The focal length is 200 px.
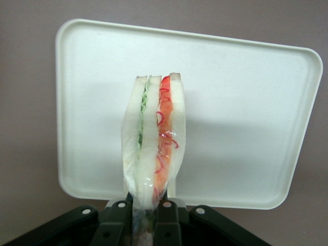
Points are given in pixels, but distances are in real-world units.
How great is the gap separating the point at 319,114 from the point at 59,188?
1.443 feet

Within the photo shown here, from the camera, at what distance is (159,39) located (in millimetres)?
277

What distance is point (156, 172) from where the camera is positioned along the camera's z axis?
0.433ft

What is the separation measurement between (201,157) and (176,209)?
216 mm

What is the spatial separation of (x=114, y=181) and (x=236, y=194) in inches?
8.26

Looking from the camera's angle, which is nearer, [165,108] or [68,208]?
[165,108]

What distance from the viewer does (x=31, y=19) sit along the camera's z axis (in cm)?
26.7

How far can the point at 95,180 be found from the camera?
0.32m

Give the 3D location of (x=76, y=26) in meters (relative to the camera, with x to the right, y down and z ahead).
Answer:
(-0.121, -0.135, 0.269)

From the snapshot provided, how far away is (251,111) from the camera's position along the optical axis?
0.31m

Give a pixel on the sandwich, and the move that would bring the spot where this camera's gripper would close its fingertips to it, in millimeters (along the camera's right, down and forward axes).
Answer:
(153,148), offset (4, -36, -22)

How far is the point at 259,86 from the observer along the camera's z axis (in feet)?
0.98

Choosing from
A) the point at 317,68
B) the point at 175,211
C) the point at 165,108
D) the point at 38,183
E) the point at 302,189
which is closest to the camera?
the point at 175,211

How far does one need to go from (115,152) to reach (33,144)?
5.00 inches

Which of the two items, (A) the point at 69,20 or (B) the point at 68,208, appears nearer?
(A) the point at 69,20

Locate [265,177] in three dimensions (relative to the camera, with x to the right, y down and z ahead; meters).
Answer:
(0.171, 0.089, 0.337)

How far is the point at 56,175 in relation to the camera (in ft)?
1.05

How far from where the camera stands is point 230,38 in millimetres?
279
